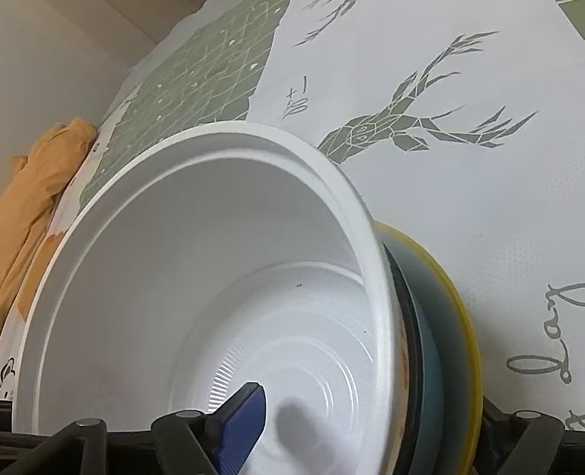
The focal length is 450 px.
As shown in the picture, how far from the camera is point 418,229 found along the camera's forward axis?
220mm

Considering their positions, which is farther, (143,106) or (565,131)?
(143,106)

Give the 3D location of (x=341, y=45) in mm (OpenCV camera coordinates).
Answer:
(42, -185, 413)

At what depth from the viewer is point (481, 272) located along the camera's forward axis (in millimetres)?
182

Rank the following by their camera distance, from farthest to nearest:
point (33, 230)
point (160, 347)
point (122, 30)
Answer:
point (122, 30)
point (33, 230)
point (160, 347)

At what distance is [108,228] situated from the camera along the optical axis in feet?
0.487

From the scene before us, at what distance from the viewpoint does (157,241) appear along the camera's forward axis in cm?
15.4

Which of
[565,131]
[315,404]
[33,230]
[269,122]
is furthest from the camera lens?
[33,230]

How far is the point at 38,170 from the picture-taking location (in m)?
1.173

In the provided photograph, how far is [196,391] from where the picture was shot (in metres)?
0.165

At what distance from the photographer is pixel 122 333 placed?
16.1 cm

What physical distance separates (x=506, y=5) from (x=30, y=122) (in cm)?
158.5

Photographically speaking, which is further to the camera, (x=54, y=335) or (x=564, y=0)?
(x=564, y=0)

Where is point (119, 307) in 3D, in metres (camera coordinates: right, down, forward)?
(-0.064, 0.024, 0.160)

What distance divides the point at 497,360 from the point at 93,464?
0.470 ft

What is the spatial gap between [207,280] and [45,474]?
10.1 cm

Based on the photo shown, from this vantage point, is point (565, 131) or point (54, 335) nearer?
point (54, 335)

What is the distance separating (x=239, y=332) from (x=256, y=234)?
0.127 feet

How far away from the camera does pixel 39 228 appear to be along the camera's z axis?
1.093m

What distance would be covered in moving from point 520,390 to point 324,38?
41.3 cm

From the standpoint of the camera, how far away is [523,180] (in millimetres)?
190

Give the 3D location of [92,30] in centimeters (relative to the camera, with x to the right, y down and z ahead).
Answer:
(-85.7, -87.6, 165.4)

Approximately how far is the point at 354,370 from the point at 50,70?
1793 mm
